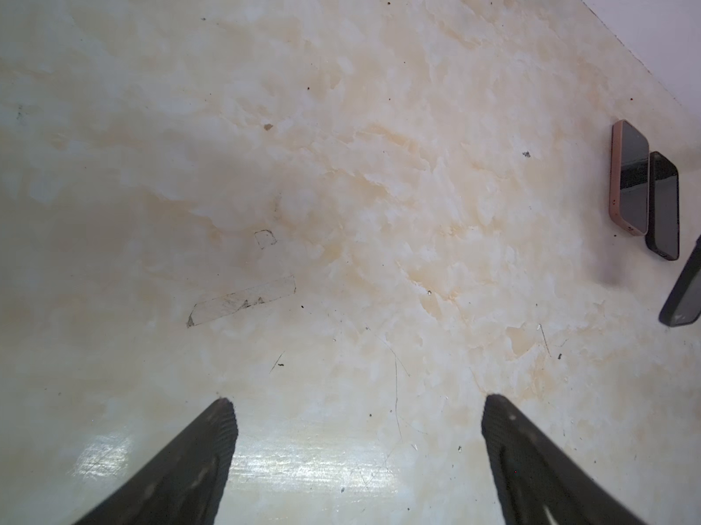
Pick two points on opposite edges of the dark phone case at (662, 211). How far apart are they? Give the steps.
Physical size ≈ 15.1 cm
Edges: (662, 155), (662, 257)
Apparent size = 257 - 155 = 102 px
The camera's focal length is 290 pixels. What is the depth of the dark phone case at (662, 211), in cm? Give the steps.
Depth = focal length × physical size / apparent size = 290 × 15.1 / 102 = 42.9 cm
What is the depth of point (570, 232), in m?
0.349
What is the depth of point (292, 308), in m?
0.205
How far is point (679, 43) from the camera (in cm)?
50.0
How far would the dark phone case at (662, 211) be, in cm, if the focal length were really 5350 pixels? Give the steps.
Depth = focal length × physical size / apparent size = 5350 × 15.1 / 102 = 792.0 cm
